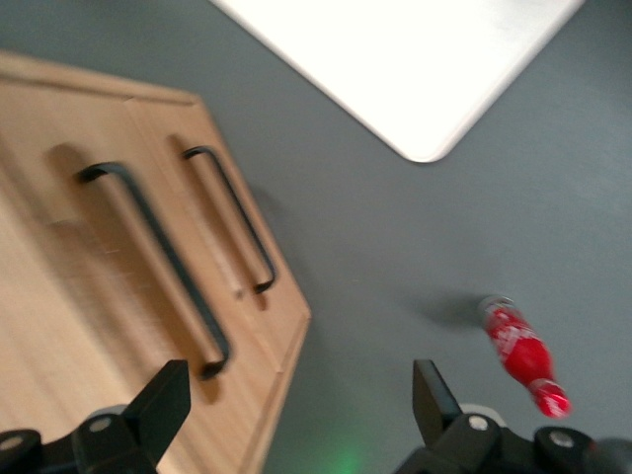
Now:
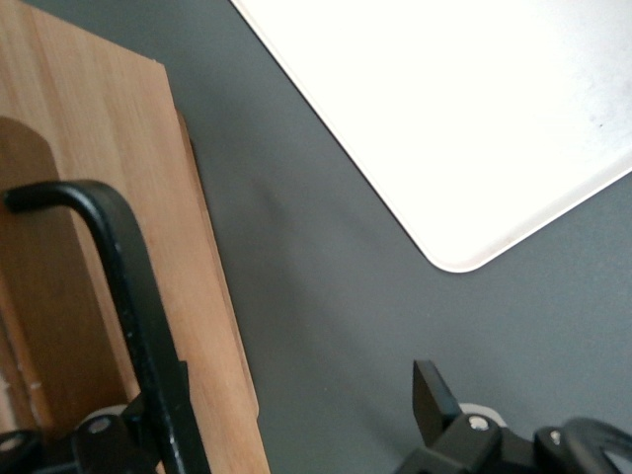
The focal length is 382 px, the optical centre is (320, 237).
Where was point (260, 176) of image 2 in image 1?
[268, 126]
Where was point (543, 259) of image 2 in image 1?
[488, 136]
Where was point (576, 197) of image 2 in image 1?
[500, 84]
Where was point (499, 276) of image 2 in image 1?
[459, 157]
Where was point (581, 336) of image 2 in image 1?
[527, 186]
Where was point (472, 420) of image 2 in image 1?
on the gripper
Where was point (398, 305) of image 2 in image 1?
[392, 198]
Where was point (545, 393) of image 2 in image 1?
[512, 236]
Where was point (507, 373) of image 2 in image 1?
[482, 229]
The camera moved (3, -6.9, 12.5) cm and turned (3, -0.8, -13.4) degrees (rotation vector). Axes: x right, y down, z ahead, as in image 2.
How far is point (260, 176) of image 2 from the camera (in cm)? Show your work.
Match in image 1: (268, 126)
Lens distortion: small
Corrected for the turn = (268, 126) rotated by (-3, 0.8, 13.4) degrees = (298, 139)
Parallax in x = 298 - 260 = 38 px
Pixels from centre = 298 - 320 = -22 px
Depth = (focal length * move right - pixels from centre * move ahead) / parallax = (382 * 3 - (-22) * 12.5) / 38 = (1146 - (-275)) / 38 = 1421 / 38 = 37.4 cm
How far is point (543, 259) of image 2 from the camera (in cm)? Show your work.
Match in image 1: (488, 136)
Lens distortion: small
Corrected for the turn = (488, 136) rotated by (-3, 0.8, 13.4) degrees = (509, 198)
Parallax in y = 198 - 259 = -61 px
Pixels from centre = 198 - 237 = -39 px
Depth = (focal length * move down - pixels from centre * move ahead) / parallax = (382 * (-6.9) - (-39) * 12.5) / (-61) = (-2635.8 - (-487.5)) / (-61) = -2148.3 / (-61) = 35.2 cm
